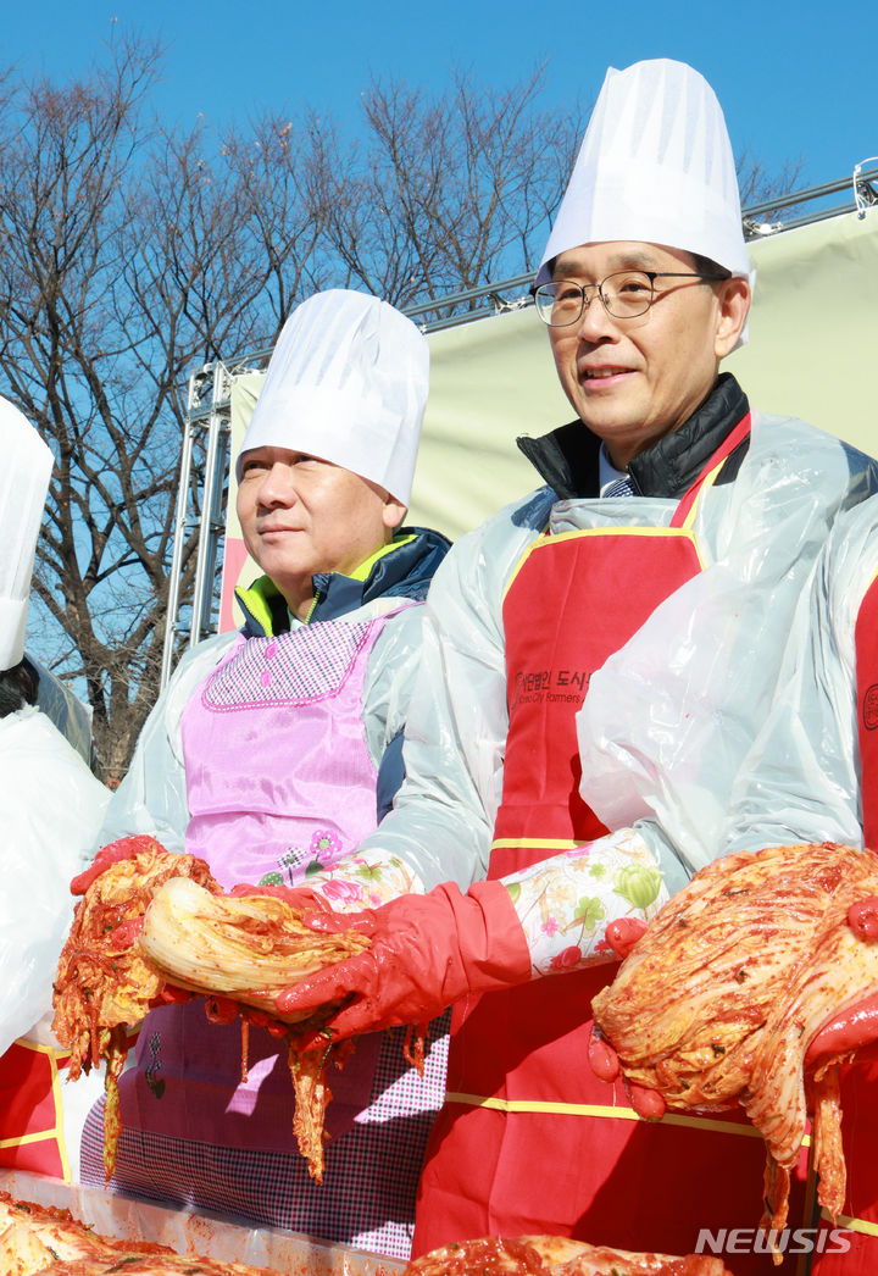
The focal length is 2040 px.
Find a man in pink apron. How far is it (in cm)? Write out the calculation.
Location: (293, 781)
Edge pixels: (254, 1218), (338, 292)
Span in the image = √((338 − 254)² + (1218 − 292)²) = 930 px
Physical span ≈ 107.5 cm
Distance from the camera = focal length × physical span / span in the image = 2040 × 107.5 / 930 = 235.8 cm
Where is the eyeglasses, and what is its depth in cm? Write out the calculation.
Location: (610, 294)
Edge pixels: (537, 306), (728, 276)
Span in the image = √((728 − 537)² + (306 − 276)²) = 193 px
Physical span ≈ 19.4 cm
Distance from the camera = focal length × physical span / span in the image = 2040 × 19.4 / 193 = 205.1 cm
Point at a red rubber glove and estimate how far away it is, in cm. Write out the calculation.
Location: (415, 959)
Edge pixels: (277, 1004), (520, 922)
Span in the image = √((520 − 277)² + (1004 − 922)²) = 256 px
Physical span ≈ 22.0 cm
Distance from the camera = focal length × physical span / span in the image = 2040 × 22.0 / 256 = 175.3 cm
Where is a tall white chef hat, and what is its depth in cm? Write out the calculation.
Location: (654, 168)
Edge pixels: (646, 243), (666, 59)
Span in the image = √((666 − 646)² + (243 − 59)²) = 185 px
Physical span ≈ 18.9 cm
Distance from the camera = focal length × physical span / span in the image = 2040 × 18.9 / 185 = 208.4 cm
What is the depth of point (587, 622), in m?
2.009
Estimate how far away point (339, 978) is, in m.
1.718
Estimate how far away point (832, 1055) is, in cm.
156.8
